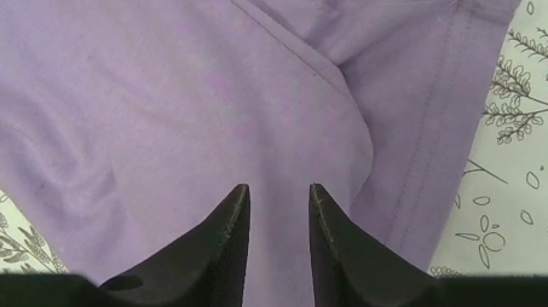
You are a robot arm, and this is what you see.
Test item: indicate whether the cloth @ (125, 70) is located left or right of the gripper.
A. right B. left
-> B
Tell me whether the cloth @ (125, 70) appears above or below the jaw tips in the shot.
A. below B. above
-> B
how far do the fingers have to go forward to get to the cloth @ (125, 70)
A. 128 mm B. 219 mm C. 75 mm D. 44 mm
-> C
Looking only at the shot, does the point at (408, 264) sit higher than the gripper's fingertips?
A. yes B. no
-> B
